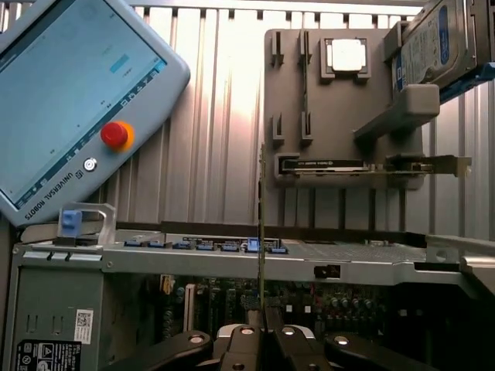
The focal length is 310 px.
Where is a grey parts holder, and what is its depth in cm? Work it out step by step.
Location: (336, 125)
Opposite edges: (351, 29), (351, 186)
Span in pixels = 186 - 29 = 157 px
Real span ≈ 21.4 cm
Distance = focal length · real span / span in pixels = 310 · 21.4 / 157 = 42.3 cm
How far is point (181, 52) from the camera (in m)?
0.420
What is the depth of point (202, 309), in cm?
37.4
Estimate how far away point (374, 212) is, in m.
0.403
